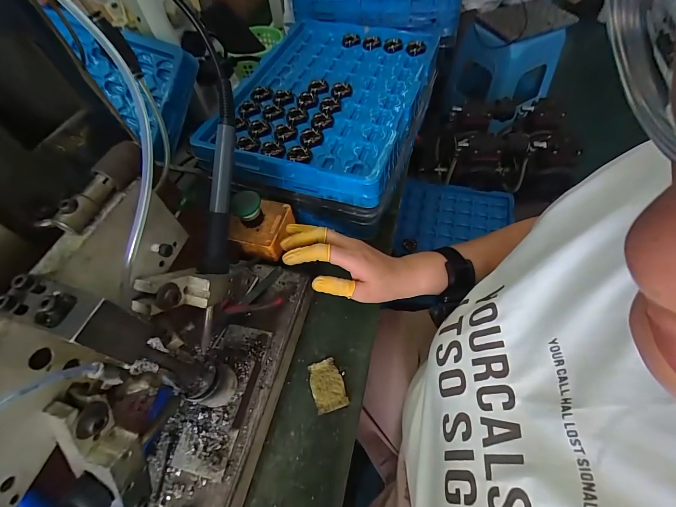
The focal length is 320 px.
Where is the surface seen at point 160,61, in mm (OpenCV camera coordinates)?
(-247, -267, 442)

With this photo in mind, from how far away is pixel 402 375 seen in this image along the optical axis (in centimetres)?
49.3

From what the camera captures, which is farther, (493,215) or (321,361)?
(493,215)

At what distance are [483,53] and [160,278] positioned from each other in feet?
4.913

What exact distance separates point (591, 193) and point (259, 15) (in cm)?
93.1

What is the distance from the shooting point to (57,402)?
157 mm

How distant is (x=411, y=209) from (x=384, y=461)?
53.5 cm

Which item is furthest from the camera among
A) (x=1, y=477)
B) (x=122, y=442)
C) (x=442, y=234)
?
(x=442, y=234)

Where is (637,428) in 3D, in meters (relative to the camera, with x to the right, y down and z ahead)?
(0.152, 0.089, 0.161)

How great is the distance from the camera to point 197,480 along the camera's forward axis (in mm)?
272

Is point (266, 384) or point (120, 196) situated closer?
point (120, 196)

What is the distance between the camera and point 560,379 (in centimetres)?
20.8

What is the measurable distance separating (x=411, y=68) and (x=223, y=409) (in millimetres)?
539

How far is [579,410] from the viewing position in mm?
188

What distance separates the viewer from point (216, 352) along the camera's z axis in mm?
304

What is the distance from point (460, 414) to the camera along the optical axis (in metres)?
0.257

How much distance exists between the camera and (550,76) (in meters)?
1.338

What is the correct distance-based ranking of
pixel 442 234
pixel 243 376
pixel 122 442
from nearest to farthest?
pixel 122 442 → pixel 243 376 → pixel 442 234

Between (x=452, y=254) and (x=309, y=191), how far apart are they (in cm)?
20.0

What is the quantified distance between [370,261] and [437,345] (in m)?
0.113

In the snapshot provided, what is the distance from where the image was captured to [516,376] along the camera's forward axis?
0.766 feet

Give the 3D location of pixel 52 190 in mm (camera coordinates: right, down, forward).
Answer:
(-174, -38, 193)

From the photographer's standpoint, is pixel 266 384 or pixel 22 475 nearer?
pixel 22 475
